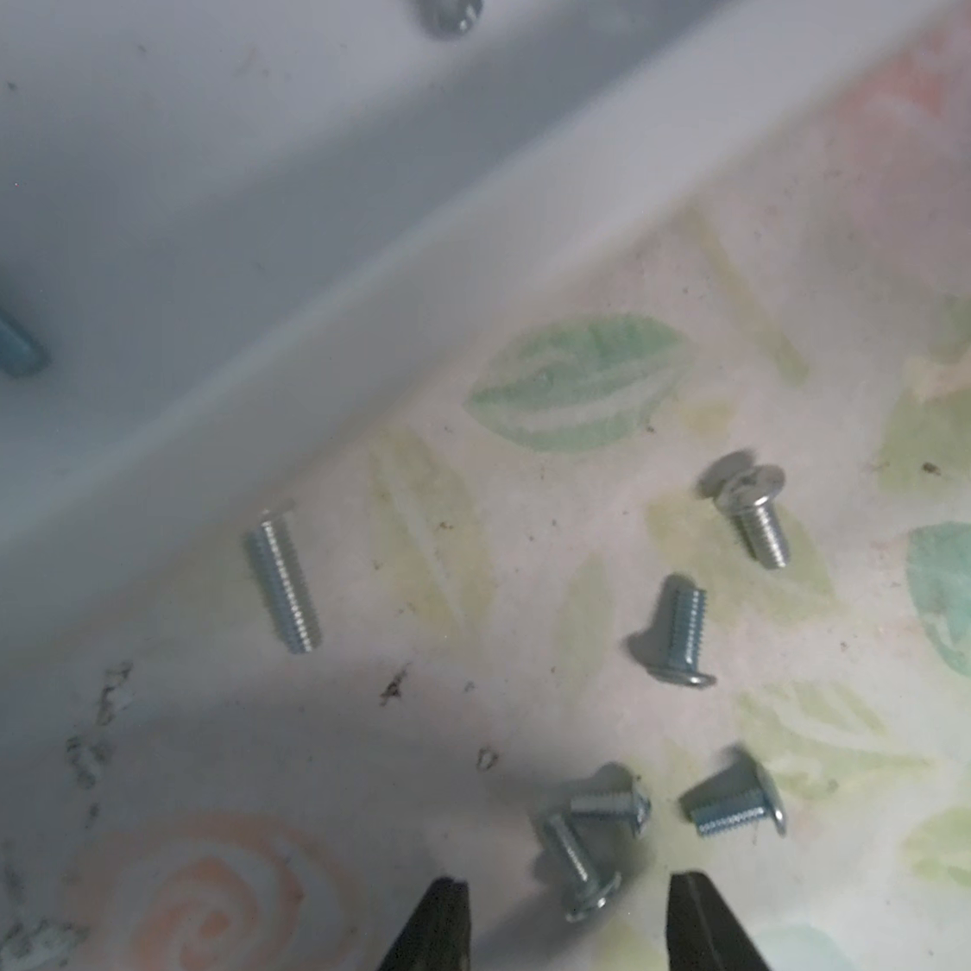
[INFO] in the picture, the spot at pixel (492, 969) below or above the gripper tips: below
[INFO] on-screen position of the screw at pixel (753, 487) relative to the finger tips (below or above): above
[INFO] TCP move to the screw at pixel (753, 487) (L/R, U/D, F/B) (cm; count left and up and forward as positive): -3.1, +5.1, +3.2
